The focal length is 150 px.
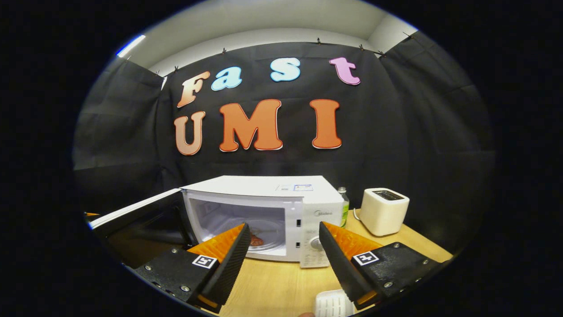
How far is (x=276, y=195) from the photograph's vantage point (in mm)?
302

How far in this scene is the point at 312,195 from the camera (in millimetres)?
290

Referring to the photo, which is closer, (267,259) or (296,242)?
(296,242)

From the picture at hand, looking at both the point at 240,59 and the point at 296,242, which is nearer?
the point at 296,242

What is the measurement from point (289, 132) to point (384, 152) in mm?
628

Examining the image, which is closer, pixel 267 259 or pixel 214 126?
pixel 267 259

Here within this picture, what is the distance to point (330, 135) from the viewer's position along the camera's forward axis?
760 millimetres

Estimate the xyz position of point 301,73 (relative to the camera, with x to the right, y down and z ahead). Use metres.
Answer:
(0.125, -0.613, 0.749)

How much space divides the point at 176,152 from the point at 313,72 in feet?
3.670

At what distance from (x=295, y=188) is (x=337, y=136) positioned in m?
0.547

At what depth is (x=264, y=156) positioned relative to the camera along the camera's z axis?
2.559 feet

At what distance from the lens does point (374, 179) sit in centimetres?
74.8

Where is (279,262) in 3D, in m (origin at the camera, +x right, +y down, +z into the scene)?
(-0.006, 0.339, 0.308)

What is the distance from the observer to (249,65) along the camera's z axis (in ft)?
2.530

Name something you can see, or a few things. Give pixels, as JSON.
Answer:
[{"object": "tabletop", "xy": [271, 287]}]

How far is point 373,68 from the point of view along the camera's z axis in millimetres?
731

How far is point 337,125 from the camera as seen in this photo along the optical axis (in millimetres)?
757

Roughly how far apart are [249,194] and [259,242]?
0.208 metres
